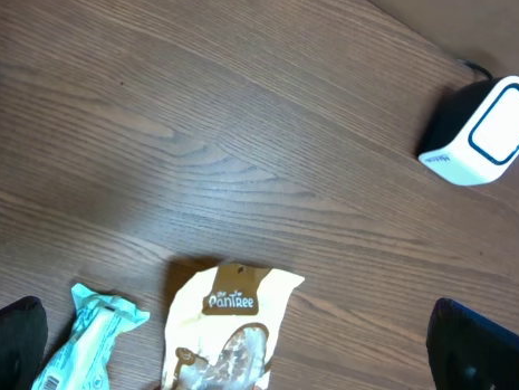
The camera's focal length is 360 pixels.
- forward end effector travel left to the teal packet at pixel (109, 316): 19.0 cm
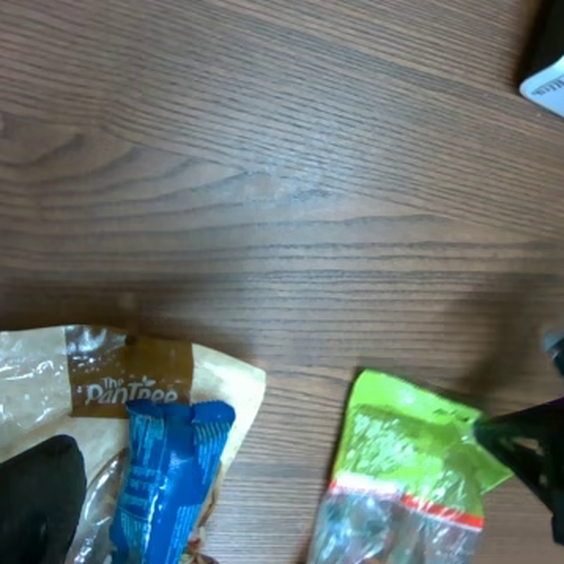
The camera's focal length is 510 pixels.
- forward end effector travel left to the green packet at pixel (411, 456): 21.7 cm
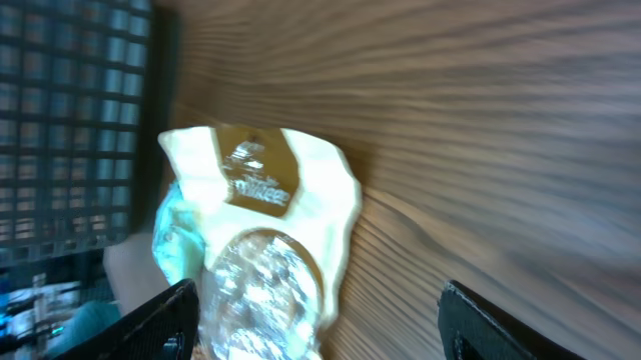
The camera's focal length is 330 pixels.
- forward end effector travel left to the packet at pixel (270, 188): 11.5 cm
